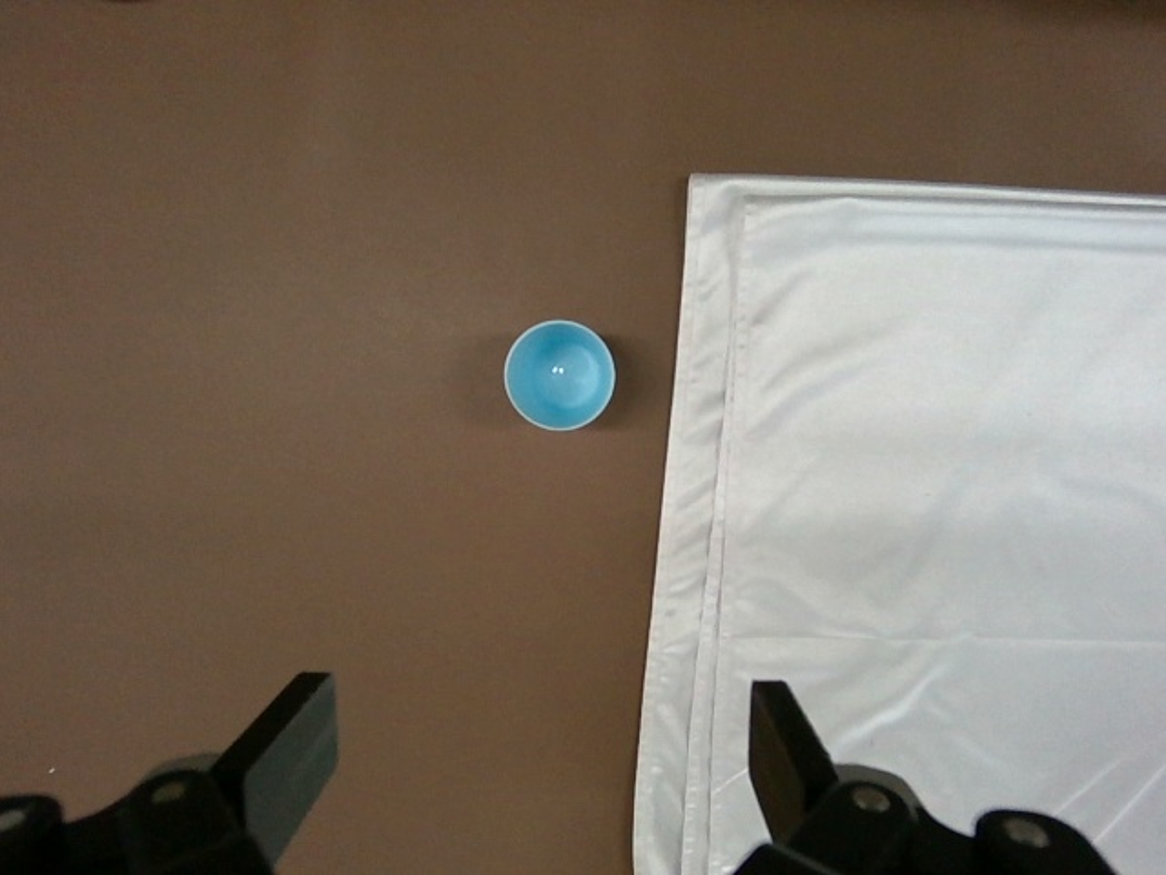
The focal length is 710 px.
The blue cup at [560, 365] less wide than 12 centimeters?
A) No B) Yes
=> B
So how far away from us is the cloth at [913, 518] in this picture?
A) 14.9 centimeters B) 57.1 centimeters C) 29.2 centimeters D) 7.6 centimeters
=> B
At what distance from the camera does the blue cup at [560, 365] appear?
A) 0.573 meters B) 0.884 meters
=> A
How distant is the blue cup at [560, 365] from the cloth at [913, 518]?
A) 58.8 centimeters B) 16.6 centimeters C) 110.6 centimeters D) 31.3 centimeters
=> D
